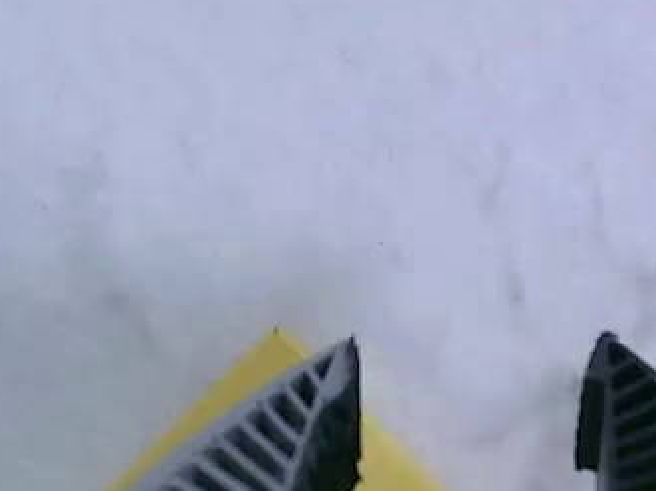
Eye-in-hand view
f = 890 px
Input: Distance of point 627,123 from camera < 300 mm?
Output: Yes
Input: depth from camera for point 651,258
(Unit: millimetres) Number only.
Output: 175
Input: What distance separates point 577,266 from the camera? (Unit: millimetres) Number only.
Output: 176
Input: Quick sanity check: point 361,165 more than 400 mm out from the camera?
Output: No
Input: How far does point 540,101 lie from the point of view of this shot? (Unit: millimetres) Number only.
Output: 181
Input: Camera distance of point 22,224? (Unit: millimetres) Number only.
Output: 191
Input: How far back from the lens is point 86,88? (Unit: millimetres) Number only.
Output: 193
